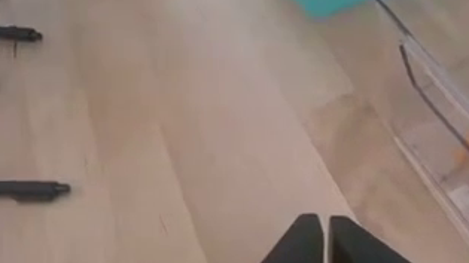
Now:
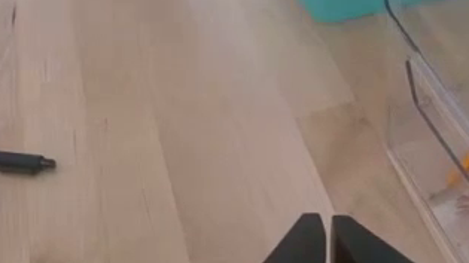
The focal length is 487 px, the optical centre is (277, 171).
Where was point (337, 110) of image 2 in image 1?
[339, 102]
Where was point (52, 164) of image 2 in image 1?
[67, 188]
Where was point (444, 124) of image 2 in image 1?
[449, 103]
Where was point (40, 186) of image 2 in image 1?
[58, 211]
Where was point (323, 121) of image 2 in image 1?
[327, 114]
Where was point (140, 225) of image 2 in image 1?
[157, 238]
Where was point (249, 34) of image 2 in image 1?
[244, 37]
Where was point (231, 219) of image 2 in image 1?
[245, 223]
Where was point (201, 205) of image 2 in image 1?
[214, 212]
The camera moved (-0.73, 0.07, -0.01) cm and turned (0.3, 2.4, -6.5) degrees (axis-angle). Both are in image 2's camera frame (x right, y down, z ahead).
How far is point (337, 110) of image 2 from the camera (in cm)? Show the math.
Match in image 1: (339, 102)
Lens distortion: small
Corrected for the turn = (339, 102) rotated by (-0.3, -2.4, 6.5) degrees = (326, 111)
Parallax in x = 326 − 337 = -11 px
Pixels from centre = 326 − 277 = 49 px
Depth = (focal length × move right − pixels from centre × move ahead) ÷ parallax = (487 × (-0.73) − 49 × (-0.01)) ÷ (-11) = (-355.51 − (-0.49)) ÷ (-11) = -355.02 ÷ (-11) = 32.3 cm
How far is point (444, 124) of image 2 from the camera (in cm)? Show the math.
Match in image 1: (449, 103)
Lens distortion: small
Corrected for the turn = (449, 103) rotated by (-0.3, -2.4, 6.5) degrees = (433, 125)
Parallax in x = 433 − 444 = -11 px
Pixels from centre = 433 − 277 = 156 px
Depth = (focal length × move right − pixels from centre × move ahead) ÷ parallax = (487 × (-0.73) − 156 × (-0.01)) ÷ (-11) = (-355.51 − (-1.56)) ÷ (-11) = -353.95 ÷ (-11) = 32.2 cm
